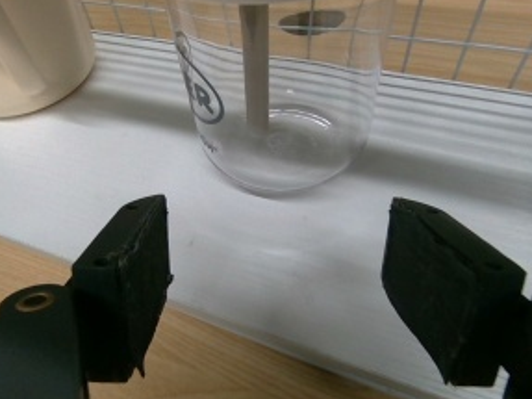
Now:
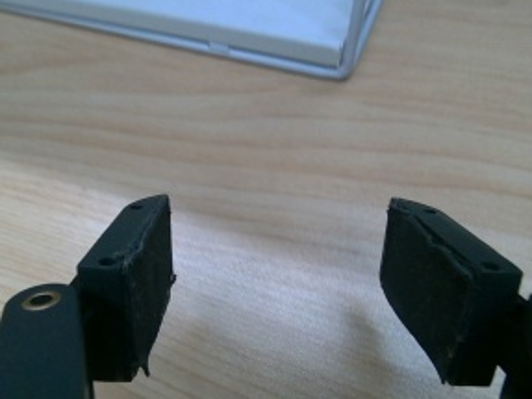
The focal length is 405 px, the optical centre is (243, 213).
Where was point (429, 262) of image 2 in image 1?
on the gripper
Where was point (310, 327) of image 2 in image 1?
out of view
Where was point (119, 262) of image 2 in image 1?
on the gripper
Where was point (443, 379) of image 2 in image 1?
on the gripper
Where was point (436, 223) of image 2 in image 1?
on the gripper
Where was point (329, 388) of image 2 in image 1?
out of view
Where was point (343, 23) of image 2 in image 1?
out of view
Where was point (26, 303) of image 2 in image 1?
on the gripper
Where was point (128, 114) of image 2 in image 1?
out of view
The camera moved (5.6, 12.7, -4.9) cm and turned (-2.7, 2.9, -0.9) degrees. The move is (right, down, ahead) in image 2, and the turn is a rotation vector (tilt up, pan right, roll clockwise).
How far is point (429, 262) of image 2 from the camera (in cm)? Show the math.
Match in image 1: it moves with the camera, so can't triangulate
Depth ≈ 8.1 cm
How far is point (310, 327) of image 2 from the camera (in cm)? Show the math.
Match in image 1: out of view, so can't triangulate
Depth ≈ 11.7 cm
